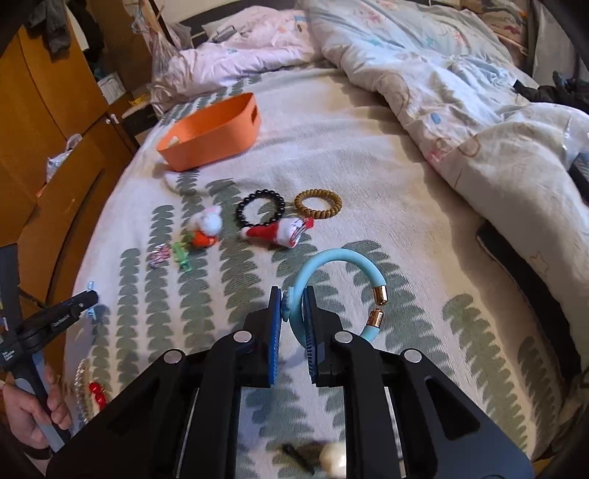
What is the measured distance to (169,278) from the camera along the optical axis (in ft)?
0.86

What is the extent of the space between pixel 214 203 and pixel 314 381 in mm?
295

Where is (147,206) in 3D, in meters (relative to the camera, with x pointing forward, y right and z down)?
(0.357, -0.262, -0.055)

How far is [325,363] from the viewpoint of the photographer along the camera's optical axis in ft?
0.23

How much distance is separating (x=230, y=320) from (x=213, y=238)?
11.0 centimetres

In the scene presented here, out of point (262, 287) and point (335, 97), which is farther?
point (335, 97)

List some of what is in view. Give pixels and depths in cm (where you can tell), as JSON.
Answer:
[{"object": "black bead bracelet", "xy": [260, 208]}, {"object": "orange bin", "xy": [214, 133], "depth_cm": 32.2}, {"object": "turquoise bangle", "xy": [331, 258]}, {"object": "brown coil hair tie", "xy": [318, 203]}, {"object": "crumpled duvet", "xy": [460, 111], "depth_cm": 23.3}, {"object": "small sparkly clip", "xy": [159, 254], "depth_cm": 28.6}]

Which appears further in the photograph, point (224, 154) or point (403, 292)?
point (224, 154)

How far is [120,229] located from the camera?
33.3 cm

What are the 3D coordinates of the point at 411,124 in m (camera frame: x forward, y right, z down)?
(0.288, 0.187, -0.174)

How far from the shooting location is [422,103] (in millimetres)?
280

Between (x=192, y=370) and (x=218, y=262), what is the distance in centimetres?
20.1

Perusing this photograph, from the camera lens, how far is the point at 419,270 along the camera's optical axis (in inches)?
7.74

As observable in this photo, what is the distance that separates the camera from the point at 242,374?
0.07m

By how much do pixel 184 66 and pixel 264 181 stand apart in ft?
2.39

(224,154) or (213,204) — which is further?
(224,154)

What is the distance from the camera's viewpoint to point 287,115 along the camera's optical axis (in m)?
0.42

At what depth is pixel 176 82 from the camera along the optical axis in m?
0.64
